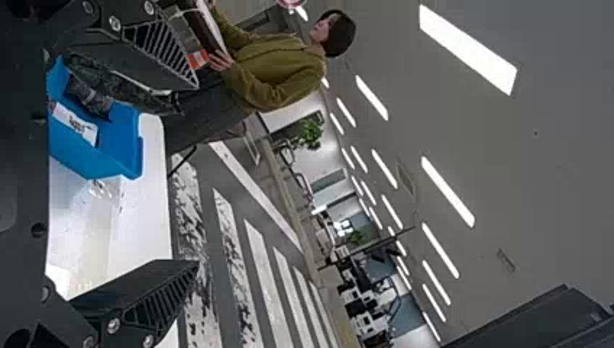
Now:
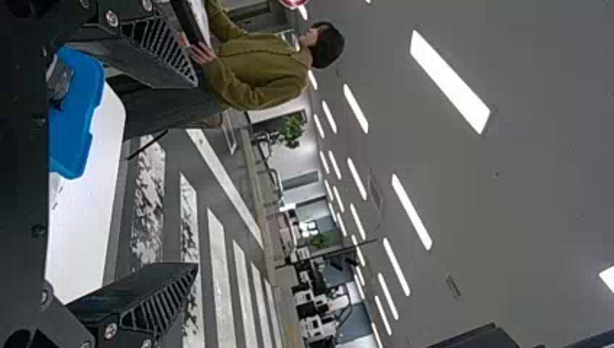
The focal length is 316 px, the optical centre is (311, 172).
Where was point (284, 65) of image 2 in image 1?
[300, 60]
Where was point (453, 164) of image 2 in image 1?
[485, 133]
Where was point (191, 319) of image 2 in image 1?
[248, 327]
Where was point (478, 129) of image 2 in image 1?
[507, 91]
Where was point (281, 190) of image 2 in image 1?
[311, 193]
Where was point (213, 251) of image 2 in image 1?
[256, 260]
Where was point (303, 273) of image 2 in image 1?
[345, 271]
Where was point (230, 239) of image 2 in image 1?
[271, 247]
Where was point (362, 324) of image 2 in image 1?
[414, 314]
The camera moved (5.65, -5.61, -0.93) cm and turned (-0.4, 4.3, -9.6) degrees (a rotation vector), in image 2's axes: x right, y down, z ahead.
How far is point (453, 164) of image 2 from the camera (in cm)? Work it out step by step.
Same point in image 1: (485, 133)
Lens distortion: small
Without the rotation = (485, 133) rotated by (0.4, -4.3, 9.6) degrees = (459, 159)
Disparity in x = 459 - 453 = 6 px, too small to triangulate
Estimated depth ≈ 323.0 cm
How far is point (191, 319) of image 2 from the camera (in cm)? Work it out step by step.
Same point in image 1: (248, 327)
Lens distortion: small
Without the rotation = (248, 327) rotated by (0.4, -4.3, 9.6) degrees = (198, 313)
Disparity in x = 198 - 191 = 7 px, too small to triangulate
Estimated depth ≈ 259.4 cm
